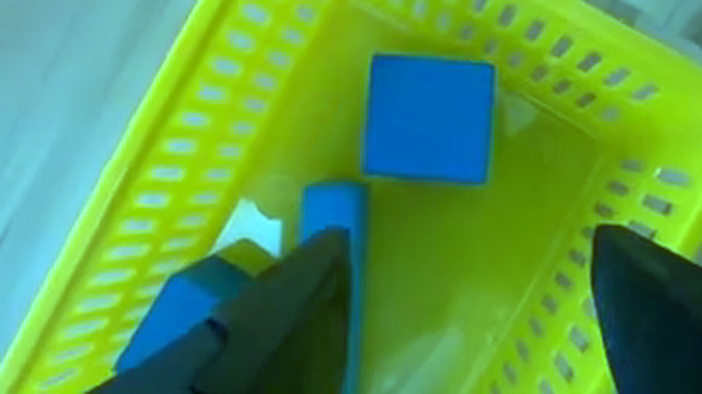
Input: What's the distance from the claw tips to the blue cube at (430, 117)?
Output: Approximately 6.5 cm.
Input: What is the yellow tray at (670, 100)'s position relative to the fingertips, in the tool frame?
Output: Right by 4.4 cm; up by 1.2 cm; forward by 4.8 cm.
